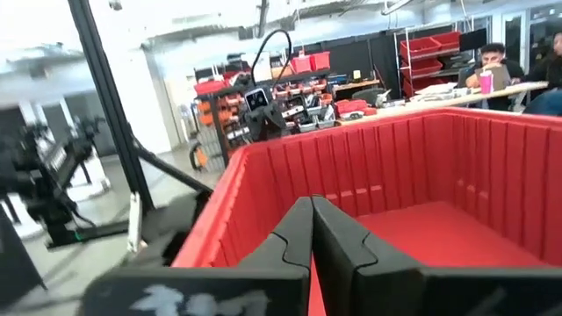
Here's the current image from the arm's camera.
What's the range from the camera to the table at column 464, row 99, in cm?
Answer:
about 228.7 cm
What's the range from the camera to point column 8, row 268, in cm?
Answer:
about 190.8 cm
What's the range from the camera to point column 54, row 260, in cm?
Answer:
about 246.5 cm
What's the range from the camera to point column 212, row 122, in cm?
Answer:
about 269.1 cm
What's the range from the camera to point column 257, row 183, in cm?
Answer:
about 50.4 cm
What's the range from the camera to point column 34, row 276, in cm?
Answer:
about 205.8 cm
